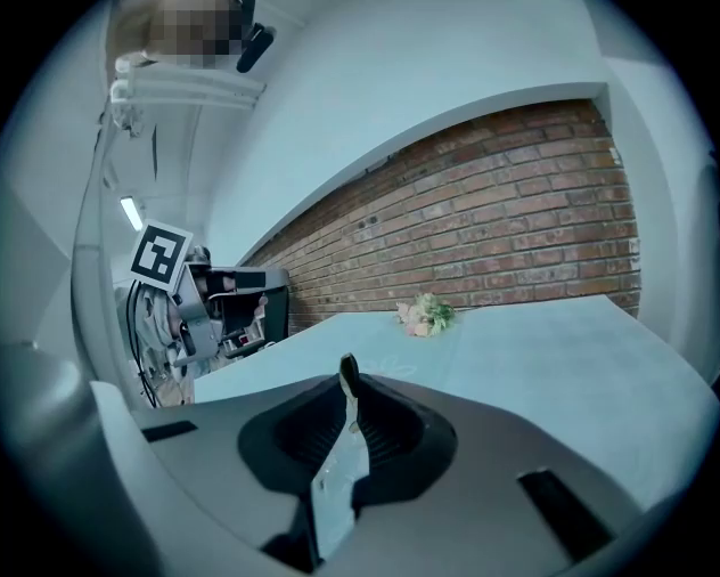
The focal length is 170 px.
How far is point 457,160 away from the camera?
495mm

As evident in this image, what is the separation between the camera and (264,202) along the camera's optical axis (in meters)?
1.086

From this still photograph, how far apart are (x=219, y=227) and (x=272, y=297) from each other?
76.18 inches

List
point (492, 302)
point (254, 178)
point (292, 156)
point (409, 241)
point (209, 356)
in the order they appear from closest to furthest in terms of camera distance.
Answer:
point (209, 356), point (492, 302), point (409, 241), point (292, 156), point (254, 178)

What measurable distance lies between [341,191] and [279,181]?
44.8 cm

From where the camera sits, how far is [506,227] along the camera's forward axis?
1.519ft

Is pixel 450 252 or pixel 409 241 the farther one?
pixel 409 241

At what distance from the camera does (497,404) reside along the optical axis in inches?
7.40

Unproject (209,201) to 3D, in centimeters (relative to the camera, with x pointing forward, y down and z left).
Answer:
(244.3, -168.6, 288.9)

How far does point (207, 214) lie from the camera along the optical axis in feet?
8.561

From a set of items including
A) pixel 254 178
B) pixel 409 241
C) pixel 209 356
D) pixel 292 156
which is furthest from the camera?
pixel 254 178

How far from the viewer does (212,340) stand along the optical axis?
0.152 metres

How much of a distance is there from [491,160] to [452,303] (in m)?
0.550

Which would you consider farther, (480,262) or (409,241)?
(409,241)

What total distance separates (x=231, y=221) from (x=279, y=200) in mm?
1189

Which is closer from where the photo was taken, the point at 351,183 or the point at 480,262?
the point at 480,262

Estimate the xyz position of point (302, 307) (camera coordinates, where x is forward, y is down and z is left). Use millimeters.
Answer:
(1291, 147, 447)

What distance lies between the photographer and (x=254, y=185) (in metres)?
1.147

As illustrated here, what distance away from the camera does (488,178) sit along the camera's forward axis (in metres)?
0.455

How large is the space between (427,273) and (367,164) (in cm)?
52.8

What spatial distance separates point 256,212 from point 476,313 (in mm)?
1559

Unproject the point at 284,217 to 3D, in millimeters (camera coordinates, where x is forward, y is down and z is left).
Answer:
(977, -446, 472)

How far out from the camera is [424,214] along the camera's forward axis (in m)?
0.627
